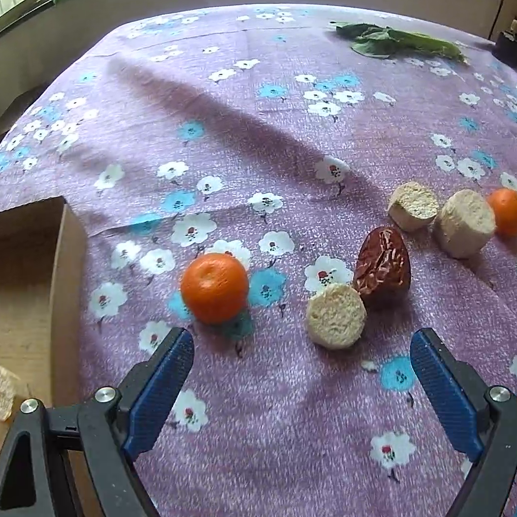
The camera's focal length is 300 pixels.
Q: Should a planner that only sees the left half of the picture be able to grasp the cardboard box at x=73, y=230?
A: no
B: yes
A: B: yes
Q: In a 1x2 grid whose cells are indexed by increasing x, which cell contains the red date at x=383, y=267, column 1 or column 0?
A: column 0
B: column 1
A: B: column 1
Q: Hit the cardboard box at x=73, y=230 sideways toward the nearest side edge of the frame. Which way is that, left or right?
A: right
B: left
A: B: left
